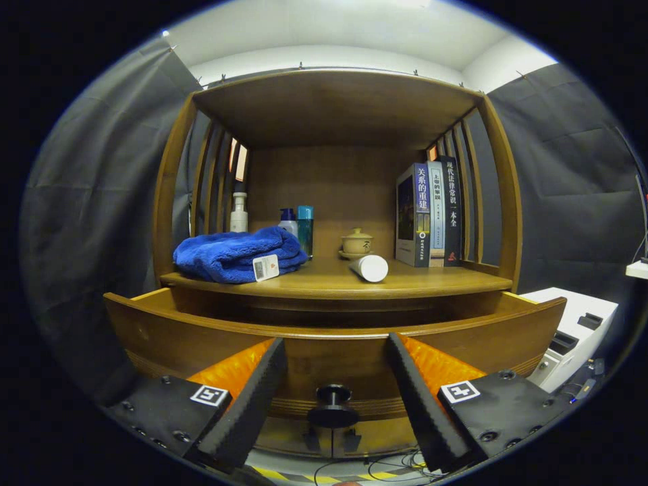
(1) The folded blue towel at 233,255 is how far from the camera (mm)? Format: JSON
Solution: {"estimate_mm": 260}
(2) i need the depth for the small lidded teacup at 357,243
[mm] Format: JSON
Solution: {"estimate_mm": 526}
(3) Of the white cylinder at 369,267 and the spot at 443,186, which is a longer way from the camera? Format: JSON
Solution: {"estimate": "spot at 443,186"}
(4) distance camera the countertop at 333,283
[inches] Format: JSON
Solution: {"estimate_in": 11.6}
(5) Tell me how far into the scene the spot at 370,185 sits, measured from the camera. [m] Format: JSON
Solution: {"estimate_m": 0.619}
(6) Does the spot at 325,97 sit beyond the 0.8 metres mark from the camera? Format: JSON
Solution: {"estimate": false}
